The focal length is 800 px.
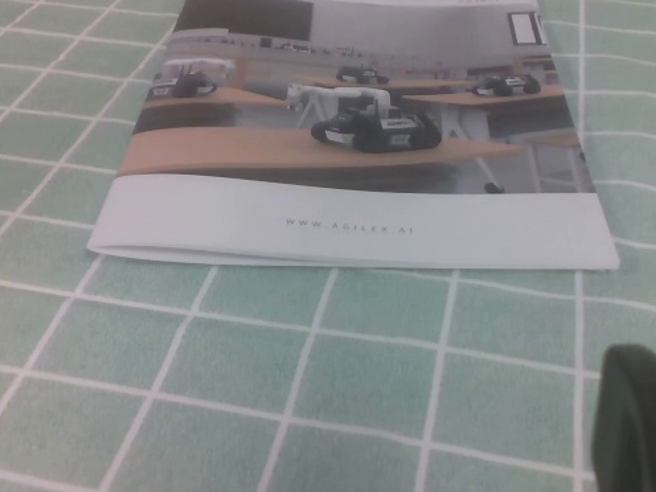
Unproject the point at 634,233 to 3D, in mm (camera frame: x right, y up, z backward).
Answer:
(126, 5, -330)

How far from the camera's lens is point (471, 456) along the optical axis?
0.254 metres

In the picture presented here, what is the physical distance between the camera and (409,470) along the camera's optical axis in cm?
25.1

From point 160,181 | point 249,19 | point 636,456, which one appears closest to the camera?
point 636,456

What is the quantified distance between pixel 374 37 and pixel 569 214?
0.177 metres

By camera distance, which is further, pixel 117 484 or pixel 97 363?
pixel 97 363

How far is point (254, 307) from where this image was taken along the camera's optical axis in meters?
0.304

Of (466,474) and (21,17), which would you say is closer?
(466,474)

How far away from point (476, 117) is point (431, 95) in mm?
29

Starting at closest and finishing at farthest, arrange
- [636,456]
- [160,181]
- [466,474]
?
[636,456], [466,474], [160,181]

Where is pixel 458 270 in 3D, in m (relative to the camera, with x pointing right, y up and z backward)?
(0.052, -0.010, -0.316)

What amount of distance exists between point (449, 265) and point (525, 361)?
0.054 m

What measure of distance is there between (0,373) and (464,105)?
0.810 feet

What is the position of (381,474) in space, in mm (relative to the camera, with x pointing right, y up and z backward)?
(17, -72, -250)

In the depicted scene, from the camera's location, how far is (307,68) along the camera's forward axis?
42.9cm

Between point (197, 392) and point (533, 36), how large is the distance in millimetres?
291

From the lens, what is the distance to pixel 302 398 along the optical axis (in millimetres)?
272

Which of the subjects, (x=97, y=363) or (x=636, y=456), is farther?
(x=97, y=363)

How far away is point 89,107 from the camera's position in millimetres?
414

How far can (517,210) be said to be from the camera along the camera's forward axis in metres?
0.340

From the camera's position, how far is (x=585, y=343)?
0.287m

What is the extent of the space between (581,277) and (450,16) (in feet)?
0.727

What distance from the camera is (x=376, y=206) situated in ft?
1.127
